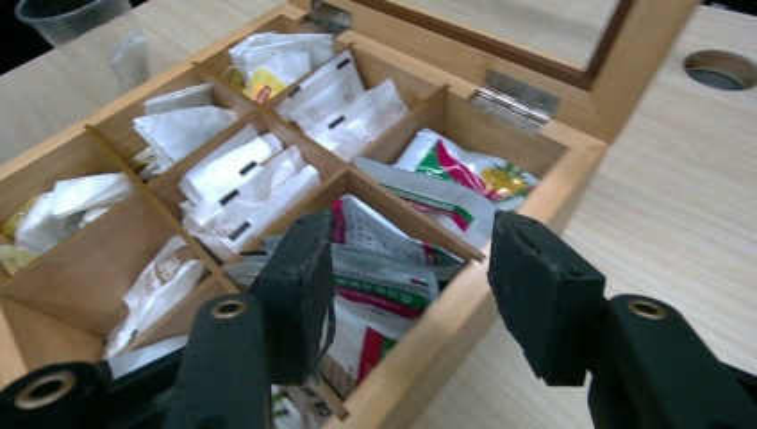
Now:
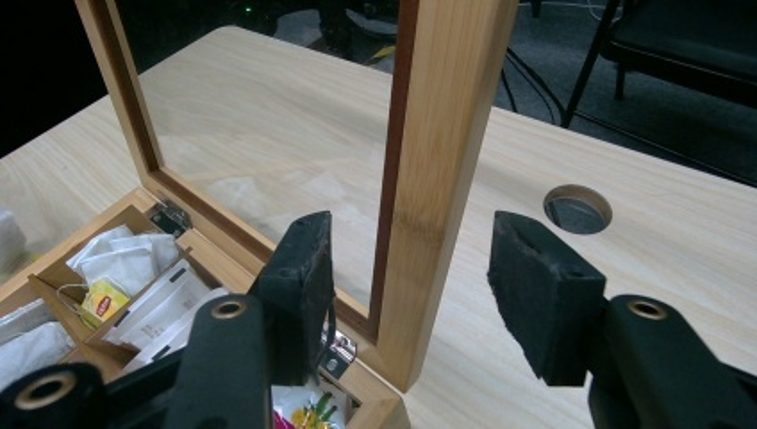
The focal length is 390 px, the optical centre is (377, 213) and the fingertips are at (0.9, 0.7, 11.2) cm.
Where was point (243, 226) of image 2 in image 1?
[423, 10]
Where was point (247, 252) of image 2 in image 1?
[427, 33]
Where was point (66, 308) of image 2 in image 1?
[232, 89]
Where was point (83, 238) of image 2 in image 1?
[238, 37]
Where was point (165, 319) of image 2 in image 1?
[326, 107]
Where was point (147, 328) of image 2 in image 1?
[311, 110]
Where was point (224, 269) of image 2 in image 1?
[394, 56]
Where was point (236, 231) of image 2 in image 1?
[412, 15]
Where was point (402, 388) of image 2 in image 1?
[607, 138]
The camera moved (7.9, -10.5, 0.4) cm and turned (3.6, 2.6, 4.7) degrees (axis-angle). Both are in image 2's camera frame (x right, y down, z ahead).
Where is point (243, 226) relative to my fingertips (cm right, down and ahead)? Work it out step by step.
Match in image 1: (423, 10)
Lens distortion: small
Corrected for the turn = (423, 10) rotated by (-3.6, -2.6, -4.7) degrees = (389, 39)
Shift in y = 39 - 226 = -187 px
Pixels from centre = 39 - 213 = -174 px
Depth = (focal length · move down - pixels from centre · move ahead) / shift = (390 · (-10.5) - (-174) · 0.4) / (-187) = (-4095 - (-69.6)) / (-187) = -4025.4 / (-187) = 21.5 cm
Right of the camera = (x - centre x) · depth / focal length = (243 - 377) · 21.5 / 390 = -7.4 cm
Down from the camera = (y - centre y) · depth / focal length = (226 - 213) · 21.5 / 390 = 0.7 cm
From the fingertips = (right, down, depth) - fingertips = (-7.4, 0.7, 21.5) - (0.9, 0.7, 11.2) = (-8.3, 0.0, 10.3) cm
Is that point where the fingertips would close? no
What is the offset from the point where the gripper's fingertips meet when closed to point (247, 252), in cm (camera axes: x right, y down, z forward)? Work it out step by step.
Match in image 1: (427, 33)
Lens distortion: small
Corrected for the turn = (427, 33) rotated by (-3.6, -2.6, -4.7) degrees = (395, 60)
Shift in y = 60 - 252 = -192 px
Pixels from centre = 60 - 213 = -153 px
Depth = (focal length · move down - pixels from centre · move ahead) / shift = (390 · (-10.5) - (-153) · 0.4) / (-192) = (-4095 - (-61.2)) / (-192) = -4033.8 / (-192) = 21.0 cm
Right of the camera = (x - centre x) · depth / focal length = (247 - 377) · 21.0 / 390 = -7.0 cm
Down from the camera = (y - centre y) · depth / focal length = (252 - 213) · 21.0 / 390 = 2.1 cm
From the fingertips = (right, down, depth) - fingertips = (-7.0, 2.1, 21.0) - (0.9, 0.7, 11.2) = (-7.9, 1.4, 9.8) cm
Is that point where the fingertips would close? no
